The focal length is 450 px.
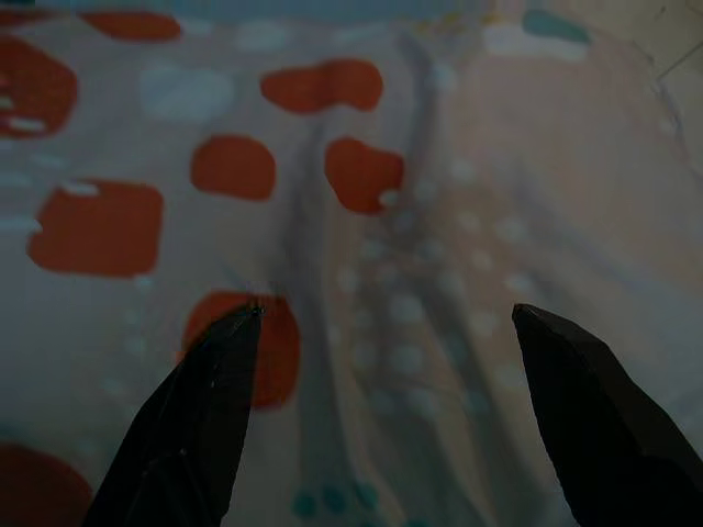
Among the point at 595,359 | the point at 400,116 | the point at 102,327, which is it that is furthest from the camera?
the point at 400,116

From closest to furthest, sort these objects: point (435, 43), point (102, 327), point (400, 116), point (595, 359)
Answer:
point (595, 359) < point (102, 327) < point (400, 116) < point (435, 43)

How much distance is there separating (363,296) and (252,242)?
0.064 metres

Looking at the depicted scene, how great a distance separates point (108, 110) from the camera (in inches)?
9.76

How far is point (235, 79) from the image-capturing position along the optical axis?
0.269 metres

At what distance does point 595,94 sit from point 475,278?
164 mm

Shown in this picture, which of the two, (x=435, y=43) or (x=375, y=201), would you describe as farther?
(x=435, y=43)

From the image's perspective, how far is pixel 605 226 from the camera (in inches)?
8.67

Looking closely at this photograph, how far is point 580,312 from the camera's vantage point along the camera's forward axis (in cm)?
19.9

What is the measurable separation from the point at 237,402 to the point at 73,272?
0.531 ft

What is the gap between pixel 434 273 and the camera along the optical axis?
0.205 m

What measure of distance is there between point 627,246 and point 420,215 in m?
0.103

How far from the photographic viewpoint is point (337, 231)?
0.738ft

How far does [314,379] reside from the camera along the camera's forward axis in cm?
20.6

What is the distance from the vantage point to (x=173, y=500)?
6.7cm

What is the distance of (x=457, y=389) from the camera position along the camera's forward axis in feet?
0.616

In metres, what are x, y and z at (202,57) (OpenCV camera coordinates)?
(-0.094, -0.127, 0.278)

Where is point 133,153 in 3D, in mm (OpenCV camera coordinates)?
(-117, -57, 238)

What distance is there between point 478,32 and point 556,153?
4.38 inches

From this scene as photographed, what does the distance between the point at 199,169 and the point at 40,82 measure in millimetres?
106

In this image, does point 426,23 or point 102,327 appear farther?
point 426,23

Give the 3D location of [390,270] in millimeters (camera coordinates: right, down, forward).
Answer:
(18, 5, 211)

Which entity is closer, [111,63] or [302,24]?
[111,63]
